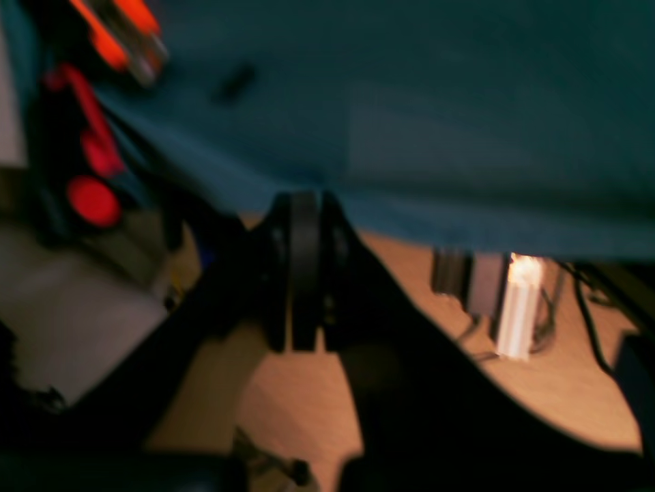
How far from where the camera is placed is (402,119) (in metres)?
0.146

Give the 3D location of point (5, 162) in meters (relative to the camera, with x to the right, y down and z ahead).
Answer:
(-0.212, -0.055, 0.230)

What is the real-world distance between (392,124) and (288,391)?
43.66 inches

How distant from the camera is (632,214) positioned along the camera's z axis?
0.477 feet

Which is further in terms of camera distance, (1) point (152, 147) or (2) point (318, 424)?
(2) point (318, 424)

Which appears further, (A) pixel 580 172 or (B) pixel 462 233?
(B) pixel 462 233

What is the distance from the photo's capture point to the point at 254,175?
170 mm

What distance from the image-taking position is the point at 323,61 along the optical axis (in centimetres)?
14.9

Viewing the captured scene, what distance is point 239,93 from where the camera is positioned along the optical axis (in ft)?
0.535

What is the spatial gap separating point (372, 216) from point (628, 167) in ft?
0.300

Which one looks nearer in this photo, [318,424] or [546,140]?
[546,140]

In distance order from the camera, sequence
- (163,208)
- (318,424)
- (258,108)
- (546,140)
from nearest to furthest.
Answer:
(546,140) < (258,108) < (163,208) < (318,424)

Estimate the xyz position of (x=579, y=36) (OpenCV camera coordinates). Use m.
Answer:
(0.080, -0.067, 0.122)

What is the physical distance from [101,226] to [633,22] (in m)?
0.230

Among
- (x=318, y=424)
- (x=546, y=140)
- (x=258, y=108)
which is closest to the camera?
(x=546, y=140)

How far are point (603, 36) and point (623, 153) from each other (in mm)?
39

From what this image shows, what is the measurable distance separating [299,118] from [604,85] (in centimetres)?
10.7

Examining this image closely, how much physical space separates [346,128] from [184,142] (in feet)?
0.262

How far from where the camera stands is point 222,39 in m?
0.159

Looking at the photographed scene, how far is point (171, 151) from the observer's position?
0.172 metres

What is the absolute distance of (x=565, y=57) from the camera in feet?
0.411

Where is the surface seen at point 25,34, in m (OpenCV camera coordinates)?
(-0.164, -0.115, 0.190)

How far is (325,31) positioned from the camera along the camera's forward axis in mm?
145
